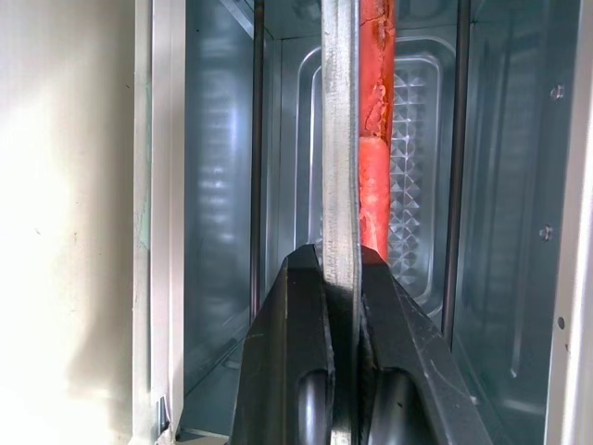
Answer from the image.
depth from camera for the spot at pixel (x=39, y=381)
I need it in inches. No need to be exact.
Around 6in.
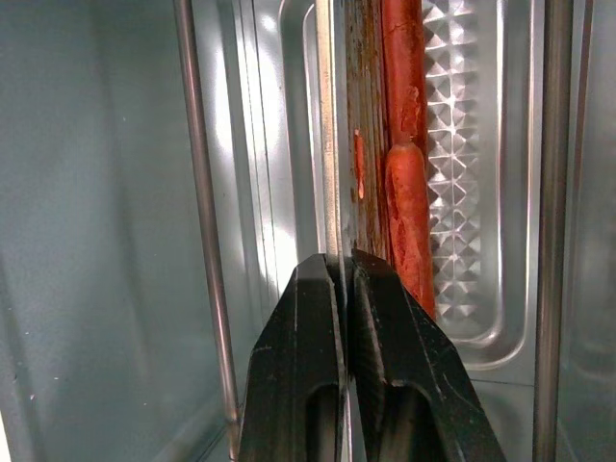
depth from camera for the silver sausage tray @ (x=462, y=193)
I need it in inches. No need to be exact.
Around 9in.
